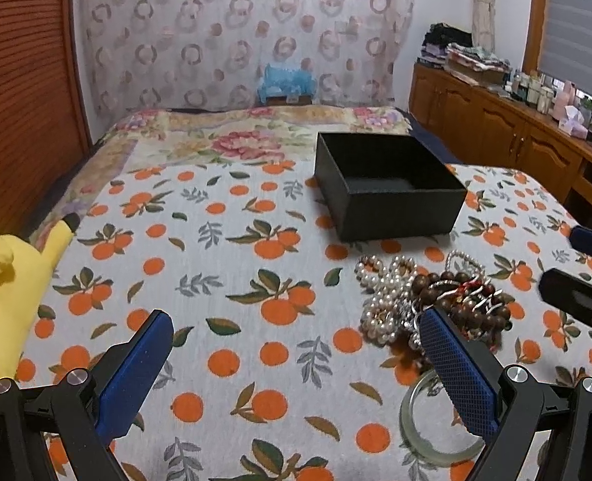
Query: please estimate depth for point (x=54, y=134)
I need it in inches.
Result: 31.1 inches
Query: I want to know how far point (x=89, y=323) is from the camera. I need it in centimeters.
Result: 20.1 centimeters
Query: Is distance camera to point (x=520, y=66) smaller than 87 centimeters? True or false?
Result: false
